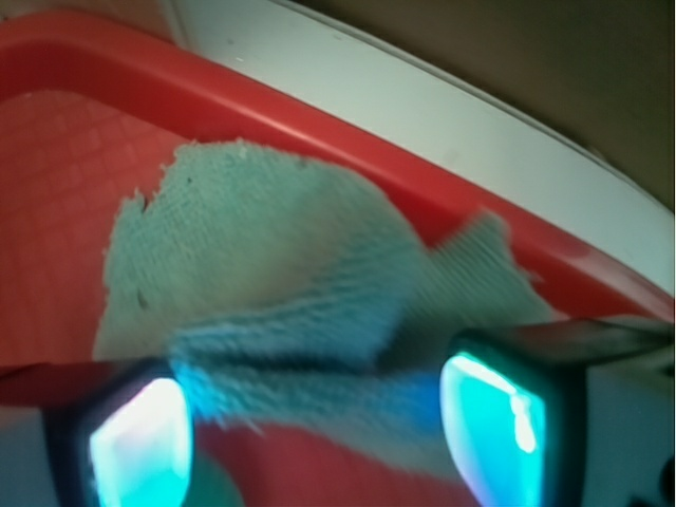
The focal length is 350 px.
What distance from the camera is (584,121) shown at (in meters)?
0.110

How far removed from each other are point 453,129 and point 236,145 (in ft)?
0.228

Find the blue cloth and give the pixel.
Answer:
(286,264)

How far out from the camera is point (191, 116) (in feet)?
0.290

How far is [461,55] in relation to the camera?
0.347 feet

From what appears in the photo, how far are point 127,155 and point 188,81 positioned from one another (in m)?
0.029

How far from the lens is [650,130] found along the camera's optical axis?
0.101 m

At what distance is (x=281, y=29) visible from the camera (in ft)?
0.341

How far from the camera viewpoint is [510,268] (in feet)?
0.304

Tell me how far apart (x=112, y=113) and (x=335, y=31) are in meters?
0.072

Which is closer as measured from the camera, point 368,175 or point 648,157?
point 368,175

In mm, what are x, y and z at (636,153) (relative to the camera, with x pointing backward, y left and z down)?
(-112, -111, -37)

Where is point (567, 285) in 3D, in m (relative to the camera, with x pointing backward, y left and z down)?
(-0.094, -0.069, 0.008)

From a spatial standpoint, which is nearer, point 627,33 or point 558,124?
point 627,33

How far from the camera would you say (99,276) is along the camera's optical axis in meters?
0.091

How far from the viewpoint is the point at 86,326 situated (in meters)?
0.089

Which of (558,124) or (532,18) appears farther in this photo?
(558,124)

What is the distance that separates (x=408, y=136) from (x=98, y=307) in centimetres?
10.3
